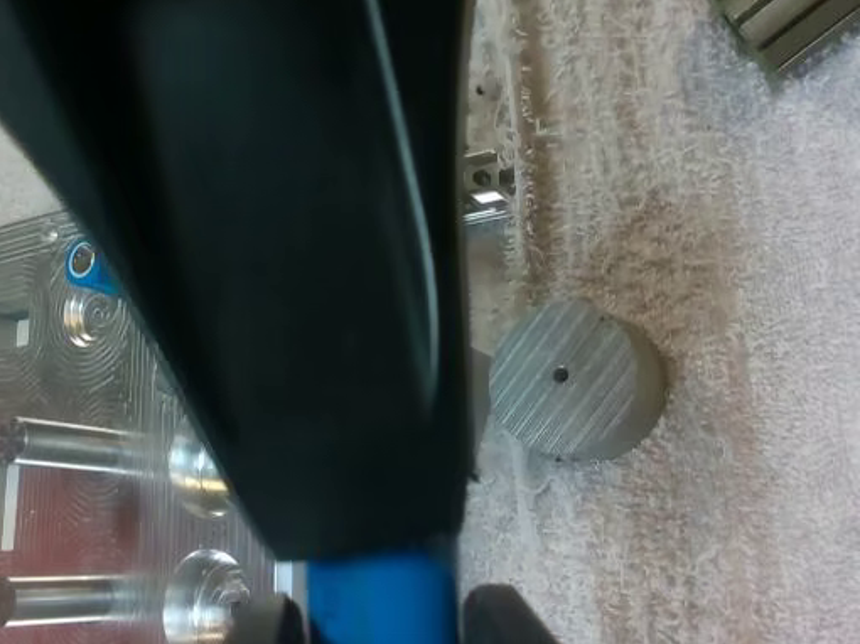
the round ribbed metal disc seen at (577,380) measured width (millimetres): 53
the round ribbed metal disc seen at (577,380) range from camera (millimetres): 322
